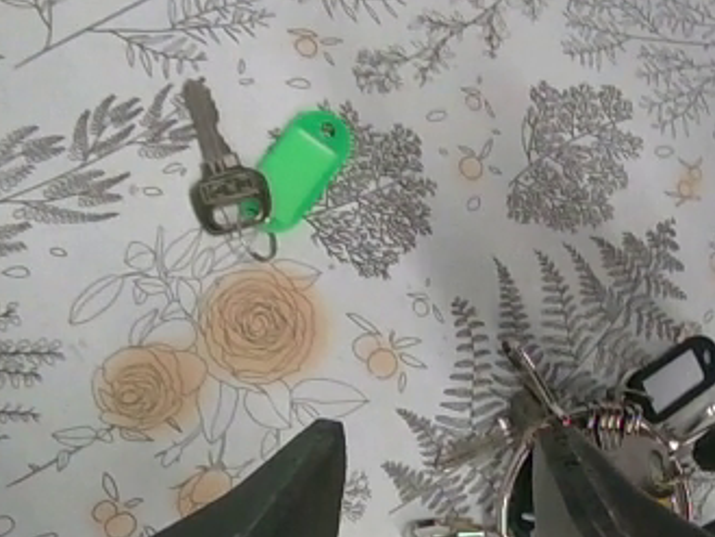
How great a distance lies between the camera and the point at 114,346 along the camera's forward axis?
26.9cm

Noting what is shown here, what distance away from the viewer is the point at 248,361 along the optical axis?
0.912 feet

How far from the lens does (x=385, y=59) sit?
1.032 ft

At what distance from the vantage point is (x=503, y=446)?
0.294 meters

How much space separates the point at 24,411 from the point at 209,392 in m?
0.053

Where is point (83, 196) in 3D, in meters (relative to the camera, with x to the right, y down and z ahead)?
(-0.084, -0.022, 0.276)

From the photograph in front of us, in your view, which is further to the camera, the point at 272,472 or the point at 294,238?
the point at 294,238

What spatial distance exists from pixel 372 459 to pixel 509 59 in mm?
161

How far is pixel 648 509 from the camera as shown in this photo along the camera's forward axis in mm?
96

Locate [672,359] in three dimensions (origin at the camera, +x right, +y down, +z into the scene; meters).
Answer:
(0.122, 0.035, 0.316)

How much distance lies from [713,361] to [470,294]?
0.106m

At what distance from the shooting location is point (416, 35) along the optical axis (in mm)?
320

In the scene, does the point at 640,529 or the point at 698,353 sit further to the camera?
the point at 698,353

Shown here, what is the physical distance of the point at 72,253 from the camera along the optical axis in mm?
272

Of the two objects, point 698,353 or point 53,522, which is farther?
point 698,353

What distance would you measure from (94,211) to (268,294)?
5.9 cm

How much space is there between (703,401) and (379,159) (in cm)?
15.8

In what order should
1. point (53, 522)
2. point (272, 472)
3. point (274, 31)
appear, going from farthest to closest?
point (274, 31)
point (53, 522)
point (272, 472)

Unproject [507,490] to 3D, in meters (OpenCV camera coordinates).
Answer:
(0.053, 0.078, 0.290)

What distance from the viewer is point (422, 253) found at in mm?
302

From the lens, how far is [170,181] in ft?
0.933

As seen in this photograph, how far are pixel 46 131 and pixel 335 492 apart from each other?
19.1 cm

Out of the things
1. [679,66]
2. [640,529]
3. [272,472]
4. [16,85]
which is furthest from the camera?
[679,66]
